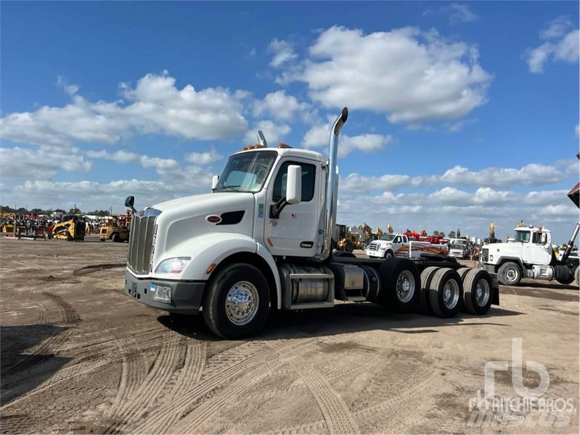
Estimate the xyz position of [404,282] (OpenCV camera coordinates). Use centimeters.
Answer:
(246, 141, 928)

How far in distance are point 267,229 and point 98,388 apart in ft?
11.7

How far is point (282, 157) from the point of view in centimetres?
738

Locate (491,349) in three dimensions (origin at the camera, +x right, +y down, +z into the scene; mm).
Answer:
(3149, 2068, 6734)

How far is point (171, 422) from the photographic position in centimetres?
374

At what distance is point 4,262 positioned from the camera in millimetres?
16578

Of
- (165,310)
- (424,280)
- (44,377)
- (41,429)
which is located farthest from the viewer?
(424,280)

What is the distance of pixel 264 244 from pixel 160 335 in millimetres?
2129

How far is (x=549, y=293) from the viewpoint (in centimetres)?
1745

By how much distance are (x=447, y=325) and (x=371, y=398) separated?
479cm

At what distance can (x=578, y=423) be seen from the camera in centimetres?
409

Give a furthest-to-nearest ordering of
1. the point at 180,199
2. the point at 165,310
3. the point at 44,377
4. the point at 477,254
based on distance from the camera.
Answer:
the point at 477,254
the point at 180,199
the point at 165,310
the point at 44,377

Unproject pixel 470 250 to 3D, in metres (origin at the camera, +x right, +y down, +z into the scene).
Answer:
(19.50, 3.51, 46.41)

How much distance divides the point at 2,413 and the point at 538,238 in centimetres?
2194

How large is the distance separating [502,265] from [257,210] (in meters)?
17.2

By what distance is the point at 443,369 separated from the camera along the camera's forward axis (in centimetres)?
554

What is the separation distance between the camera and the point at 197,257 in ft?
19.9

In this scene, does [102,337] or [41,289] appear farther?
[41,289]

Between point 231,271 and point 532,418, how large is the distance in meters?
4.03

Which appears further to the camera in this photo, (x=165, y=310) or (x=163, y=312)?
(x=163, y=312)

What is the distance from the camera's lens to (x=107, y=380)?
15.0 feet

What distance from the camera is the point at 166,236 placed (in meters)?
6.32

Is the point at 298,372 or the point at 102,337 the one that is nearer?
the point at 298,372
